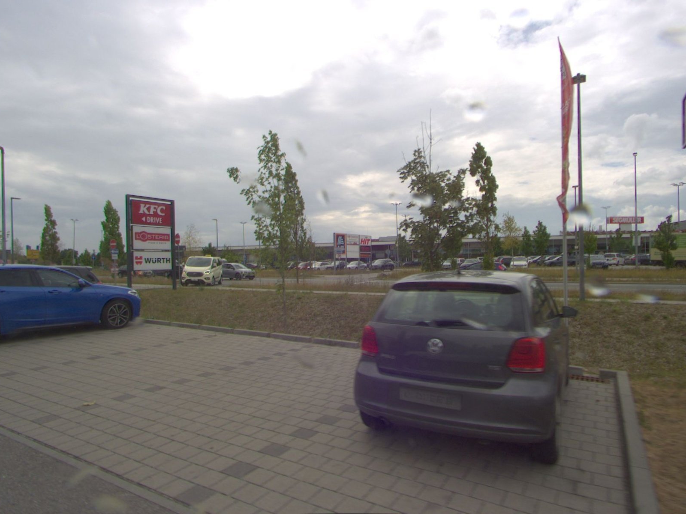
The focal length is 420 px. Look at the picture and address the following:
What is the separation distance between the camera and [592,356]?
36.5ft

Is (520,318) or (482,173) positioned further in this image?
(482,173)

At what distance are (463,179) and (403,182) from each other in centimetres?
165

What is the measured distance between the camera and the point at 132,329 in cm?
993

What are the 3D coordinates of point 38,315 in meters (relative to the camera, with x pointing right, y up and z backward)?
(-6.31, -1.18, -8.84)

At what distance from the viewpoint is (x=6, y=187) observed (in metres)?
17.2

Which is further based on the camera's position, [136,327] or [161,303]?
[161,303]

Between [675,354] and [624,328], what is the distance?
132cm

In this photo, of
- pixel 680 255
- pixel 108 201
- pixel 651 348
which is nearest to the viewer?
pixel 651 348

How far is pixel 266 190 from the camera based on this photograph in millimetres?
14880

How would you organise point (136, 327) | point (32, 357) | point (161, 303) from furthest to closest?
point (161, 303), point (136, 327), point (32, 357)

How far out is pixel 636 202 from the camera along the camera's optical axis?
3844cm

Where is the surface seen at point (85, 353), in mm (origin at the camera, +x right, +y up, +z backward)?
(-4464, -1609, -7385)

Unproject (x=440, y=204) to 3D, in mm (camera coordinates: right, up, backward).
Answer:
(2347, 1211, -10119)

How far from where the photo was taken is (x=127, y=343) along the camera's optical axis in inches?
328

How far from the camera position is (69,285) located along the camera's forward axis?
9.36 metres

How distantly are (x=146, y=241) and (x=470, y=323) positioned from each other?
65.6 feet

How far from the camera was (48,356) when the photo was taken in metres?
7.11

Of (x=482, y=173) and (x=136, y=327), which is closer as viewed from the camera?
(x=136, y=327)

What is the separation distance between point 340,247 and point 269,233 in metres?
31.5

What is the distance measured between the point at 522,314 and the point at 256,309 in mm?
15488

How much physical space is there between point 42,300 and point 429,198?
29.9ft

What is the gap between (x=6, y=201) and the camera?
17226 mm
